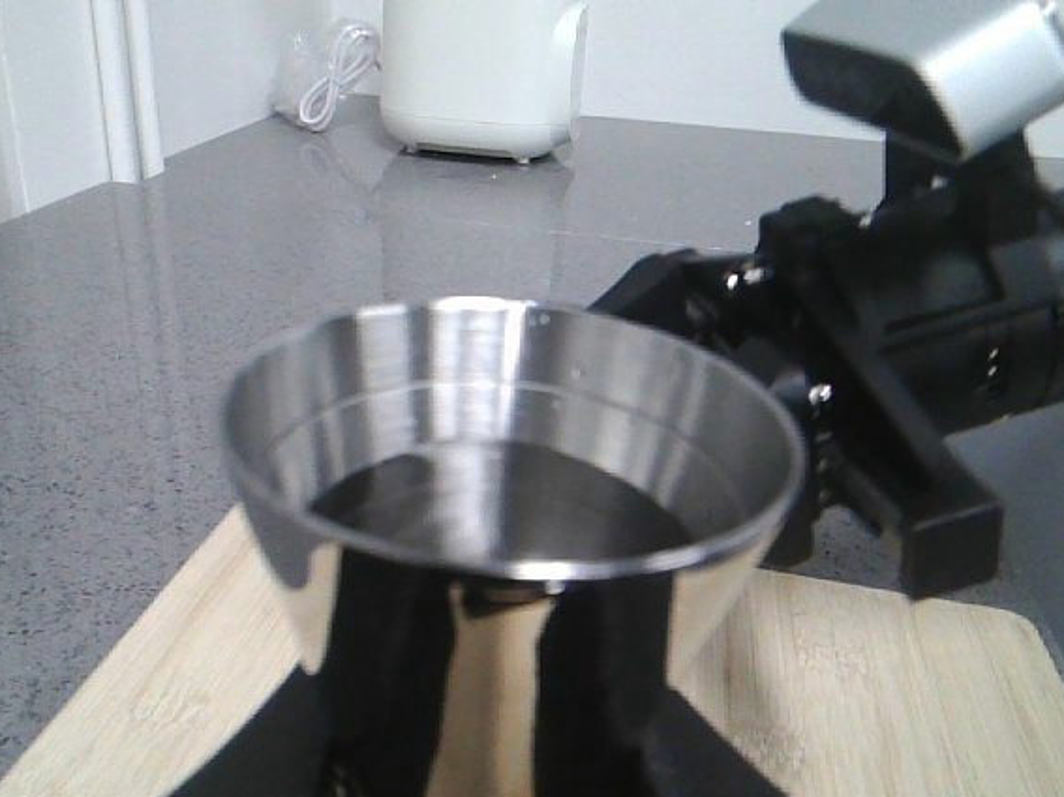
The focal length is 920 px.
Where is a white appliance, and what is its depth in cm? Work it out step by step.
Pixel: (481, 74)
Opposite edges: (381, 80), (580, 80)
Size in pixels = 580 − 381 = 199 px
Physical size ≈ 20.6 cm
Depth = focal length × physical size ÷ size in pixels = 920 × 20.6 ÷ 199 = 95.2 cm
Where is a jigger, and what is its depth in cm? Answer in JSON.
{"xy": [515, 501], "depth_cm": 10.6}
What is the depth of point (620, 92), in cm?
125.1
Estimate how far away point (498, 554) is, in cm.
10.3
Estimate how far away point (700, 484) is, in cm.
9.8
